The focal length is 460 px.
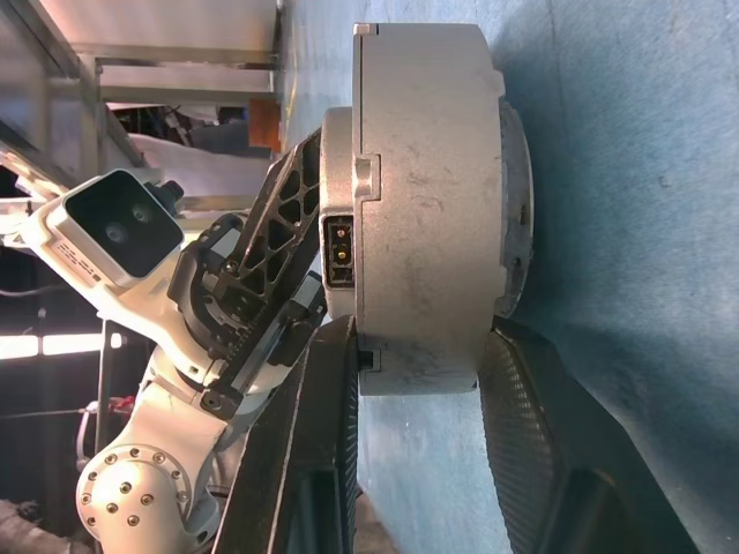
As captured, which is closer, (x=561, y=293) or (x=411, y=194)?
(x=411, y=194)

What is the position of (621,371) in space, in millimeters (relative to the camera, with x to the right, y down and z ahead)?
(51, 19, 90)

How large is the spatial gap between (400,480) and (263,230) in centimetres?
17.9

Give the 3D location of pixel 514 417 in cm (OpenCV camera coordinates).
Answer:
(2.4, 2.2, 7.3)

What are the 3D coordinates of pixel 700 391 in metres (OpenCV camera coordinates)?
(0.055, 0.019, 0.074)

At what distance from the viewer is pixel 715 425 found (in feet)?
0.238

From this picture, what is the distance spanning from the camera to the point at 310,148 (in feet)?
0.452

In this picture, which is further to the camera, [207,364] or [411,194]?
[207,364]

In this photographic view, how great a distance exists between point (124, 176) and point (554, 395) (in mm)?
176

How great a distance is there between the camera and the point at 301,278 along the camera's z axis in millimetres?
159

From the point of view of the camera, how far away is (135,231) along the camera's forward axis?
0.173 m

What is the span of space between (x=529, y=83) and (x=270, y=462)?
0.351ft

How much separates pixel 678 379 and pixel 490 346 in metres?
0.032

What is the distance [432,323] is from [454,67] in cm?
4.9

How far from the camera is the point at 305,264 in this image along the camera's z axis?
0.153m

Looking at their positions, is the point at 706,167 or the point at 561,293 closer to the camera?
the point at 706,167

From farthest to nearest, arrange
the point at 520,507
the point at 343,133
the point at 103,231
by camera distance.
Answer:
the point at 103,231, the point at 343,133, the point at 520,507

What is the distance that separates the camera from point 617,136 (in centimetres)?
8.9

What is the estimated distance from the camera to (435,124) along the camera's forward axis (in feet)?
0.274

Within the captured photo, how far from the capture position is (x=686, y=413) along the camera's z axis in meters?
0.077

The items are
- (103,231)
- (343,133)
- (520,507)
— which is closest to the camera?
(520,507)

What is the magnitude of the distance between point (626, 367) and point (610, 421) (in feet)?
0.100

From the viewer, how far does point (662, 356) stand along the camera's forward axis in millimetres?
81
